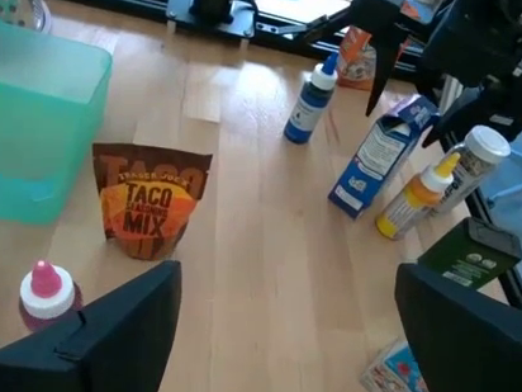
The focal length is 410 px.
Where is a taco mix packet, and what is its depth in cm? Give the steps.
Location: (151, 204)
Opposite edges: (99, 197), (194, 209)
Size in the image = sqrt((194 - 99)^2 + (209 - 197)^2) = 96 px
Physical size ≈ 7.0 cm
Depth = focal length * physical size / size in the image = 410 * 7.0 / 96 = 29.9 cm
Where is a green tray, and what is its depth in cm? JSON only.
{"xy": [6, 116], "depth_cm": 41.3}
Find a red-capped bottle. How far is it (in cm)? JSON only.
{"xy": [43, 292], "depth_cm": 22.2}
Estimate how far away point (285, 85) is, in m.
0.576
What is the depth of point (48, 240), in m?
0.346
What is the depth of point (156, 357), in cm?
8.8
